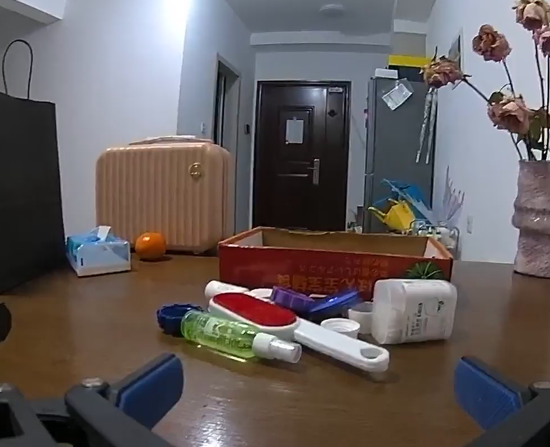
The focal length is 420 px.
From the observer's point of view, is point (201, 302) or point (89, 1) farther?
point (89, 1)

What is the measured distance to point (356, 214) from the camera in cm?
491.1

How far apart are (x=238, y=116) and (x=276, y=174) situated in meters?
0.936

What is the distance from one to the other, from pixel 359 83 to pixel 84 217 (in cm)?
355.1

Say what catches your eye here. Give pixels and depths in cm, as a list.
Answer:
- blue cap (171, 316): 43.6 cm
- red-and-white lint brush (285, 321): 40.5 cm
- red cardboard box (335, 261): 55.5 cm
- green spray bottle (221, 334): 38.1 cm

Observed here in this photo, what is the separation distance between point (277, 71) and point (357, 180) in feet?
5.694

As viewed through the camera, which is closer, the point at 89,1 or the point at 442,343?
the point at 442,343

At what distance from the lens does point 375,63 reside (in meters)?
4.873

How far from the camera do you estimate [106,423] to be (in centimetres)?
7.5

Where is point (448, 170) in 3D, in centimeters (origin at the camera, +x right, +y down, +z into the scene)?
(118.1, -37.8, 267.6)

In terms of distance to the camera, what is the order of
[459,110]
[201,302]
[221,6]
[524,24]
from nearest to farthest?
1. [201,302]
2. [524,24]
3. [459,110]
4. [221,6]

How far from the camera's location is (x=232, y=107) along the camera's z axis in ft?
14.911

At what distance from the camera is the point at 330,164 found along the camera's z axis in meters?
5.131

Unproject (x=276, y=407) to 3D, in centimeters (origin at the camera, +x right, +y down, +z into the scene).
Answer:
(-0.1, 13.7, 29.1)

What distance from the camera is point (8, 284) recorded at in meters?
0.573

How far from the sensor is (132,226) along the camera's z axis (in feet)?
2.934

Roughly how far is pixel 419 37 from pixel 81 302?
4.055 m

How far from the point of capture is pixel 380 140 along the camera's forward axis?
329.2 centimetres
